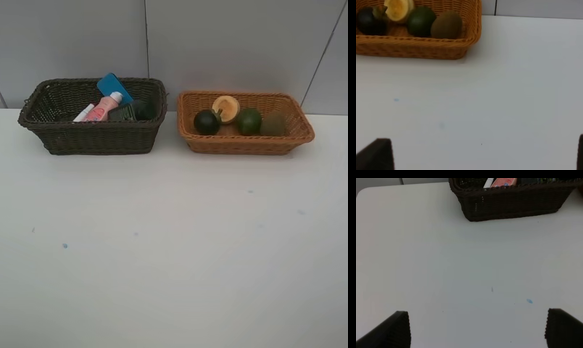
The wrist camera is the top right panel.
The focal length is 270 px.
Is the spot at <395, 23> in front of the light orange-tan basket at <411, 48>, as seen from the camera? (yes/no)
no

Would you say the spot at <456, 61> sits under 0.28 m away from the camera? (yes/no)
no

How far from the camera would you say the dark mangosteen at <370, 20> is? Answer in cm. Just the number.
53.3

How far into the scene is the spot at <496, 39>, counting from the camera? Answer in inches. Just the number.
23.5

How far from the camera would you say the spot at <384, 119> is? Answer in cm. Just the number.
45.2

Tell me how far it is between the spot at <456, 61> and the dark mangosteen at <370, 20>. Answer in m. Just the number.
0.185

